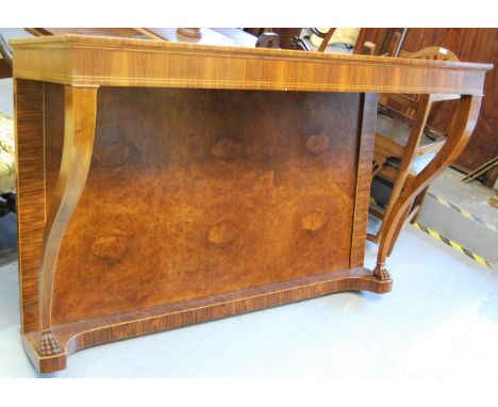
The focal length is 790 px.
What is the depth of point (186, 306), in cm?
304.8
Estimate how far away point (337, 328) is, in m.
3.211
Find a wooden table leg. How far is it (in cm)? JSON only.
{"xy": [66, 197], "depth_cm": 240.3}
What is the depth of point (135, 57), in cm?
228.5
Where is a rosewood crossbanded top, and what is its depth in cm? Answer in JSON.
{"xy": [232, 68], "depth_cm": 242.3}
